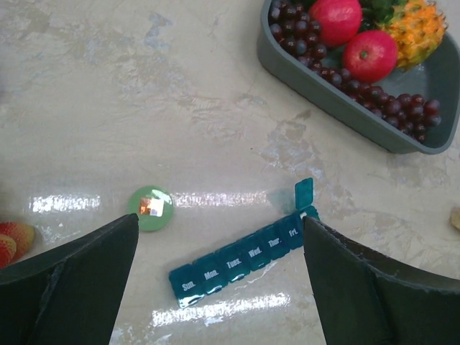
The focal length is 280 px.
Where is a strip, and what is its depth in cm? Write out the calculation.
Pixel: (241, 259)
Edge pixels: (177, 300), (312, 206)
Span in the image = sqrt((312 - 177)**2 + (300 - 206)**2) = 165 px
Physical span ~ 19.8 cm
Distance = focal length * physical span / span in the image = 280 * 19.8 / 165 = 33.6 cm
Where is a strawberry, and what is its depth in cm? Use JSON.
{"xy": [11, 241], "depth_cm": 22.8}
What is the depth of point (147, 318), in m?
0.295
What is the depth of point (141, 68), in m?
0.354
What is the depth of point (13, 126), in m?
0.293
